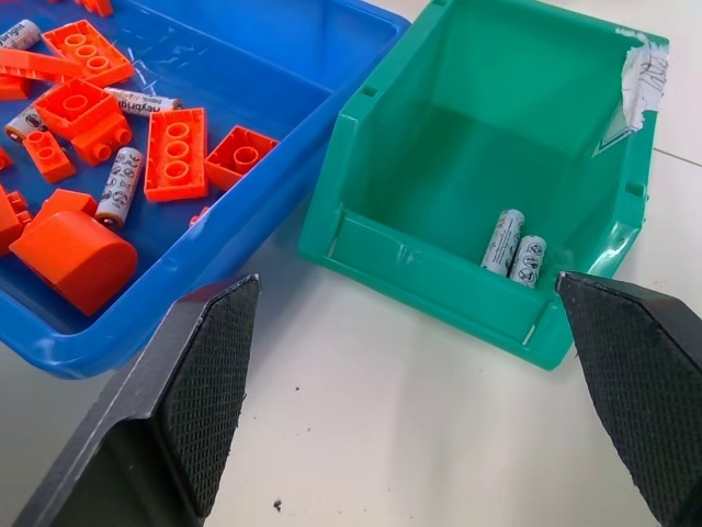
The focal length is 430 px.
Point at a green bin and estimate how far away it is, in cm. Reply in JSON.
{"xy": [439, 153], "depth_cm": 27.5}
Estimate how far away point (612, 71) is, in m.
0.236
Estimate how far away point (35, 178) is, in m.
0.234
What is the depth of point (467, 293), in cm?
19.5
